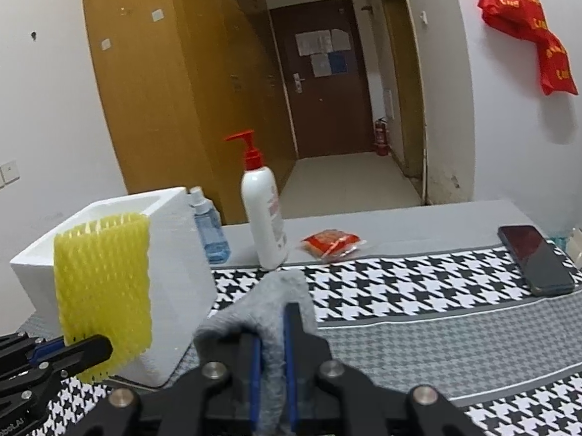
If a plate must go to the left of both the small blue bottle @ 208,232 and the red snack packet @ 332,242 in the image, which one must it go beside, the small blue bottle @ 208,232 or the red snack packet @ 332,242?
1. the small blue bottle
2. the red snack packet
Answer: 1
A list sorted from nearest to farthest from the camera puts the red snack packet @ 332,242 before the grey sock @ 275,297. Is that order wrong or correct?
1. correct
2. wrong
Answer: 2
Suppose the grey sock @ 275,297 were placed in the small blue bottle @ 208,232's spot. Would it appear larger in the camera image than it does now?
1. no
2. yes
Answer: 1
